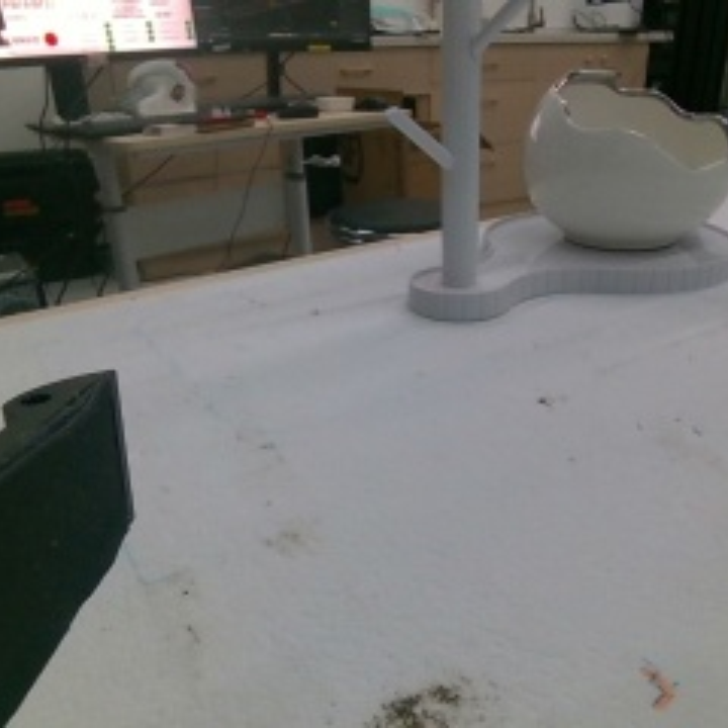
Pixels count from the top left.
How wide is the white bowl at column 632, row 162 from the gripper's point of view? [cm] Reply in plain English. I'd estimate 12.2 centimetres.
